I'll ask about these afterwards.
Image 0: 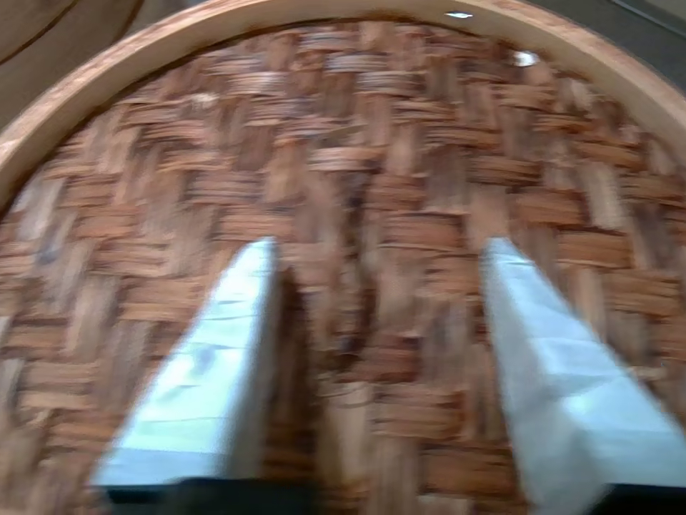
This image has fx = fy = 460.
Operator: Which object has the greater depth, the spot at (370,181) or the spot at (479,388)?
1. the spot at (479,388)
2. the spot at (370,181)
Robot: 2
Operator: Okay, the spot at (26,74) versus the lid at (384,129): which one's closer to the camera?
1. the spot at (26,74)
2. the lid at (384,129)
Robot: 2
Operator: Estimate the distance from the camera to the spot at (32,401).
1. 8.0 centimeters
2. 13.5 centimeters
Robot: 2
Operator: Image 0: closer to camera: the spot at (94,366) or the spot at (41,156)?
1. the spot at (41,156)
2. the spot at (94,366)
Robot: 2
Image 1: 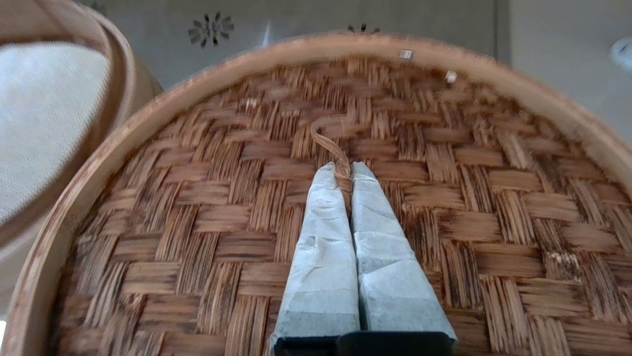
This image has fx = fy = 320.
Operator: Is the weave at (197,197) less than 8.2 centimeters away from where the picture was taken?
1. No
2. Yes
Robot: 1
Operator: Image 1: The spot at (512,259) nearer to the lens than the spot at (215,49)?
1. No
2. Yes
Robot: 2
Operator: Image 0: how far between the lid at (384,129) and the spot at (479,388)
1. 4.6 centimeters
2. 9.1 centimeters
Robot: 2
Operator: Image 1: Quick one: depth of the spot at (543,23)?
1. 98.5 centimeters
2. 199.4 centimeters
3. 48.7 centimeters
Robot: 3
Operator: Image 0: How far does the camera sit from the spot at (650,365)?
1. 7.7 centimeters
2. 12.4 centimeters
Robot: 2
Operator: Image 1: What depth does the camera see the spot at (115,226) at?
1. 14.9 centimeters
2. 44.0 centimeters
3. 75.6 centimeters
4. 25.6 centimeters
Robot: 1
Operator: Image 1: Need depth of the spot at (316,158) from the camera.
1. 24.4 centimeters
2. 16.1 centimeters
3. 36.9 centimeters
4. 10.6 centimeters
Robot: 2
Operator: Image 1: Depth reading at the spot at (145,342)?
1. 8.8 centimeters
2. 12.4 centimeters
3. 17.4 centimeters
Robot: 2
